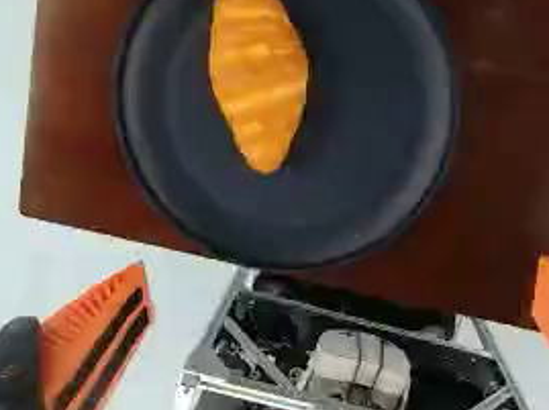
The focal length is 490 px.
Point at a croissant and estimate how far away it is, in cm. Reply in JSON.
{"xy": [258, 72], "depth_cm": 32.5}
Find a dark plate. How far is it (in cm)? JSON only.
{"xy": [378, 156], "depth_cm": 38.3}
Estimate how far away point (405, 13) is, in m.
0.35
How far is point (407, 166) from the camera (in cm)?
38.1
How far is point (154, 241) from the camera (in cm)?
40.4
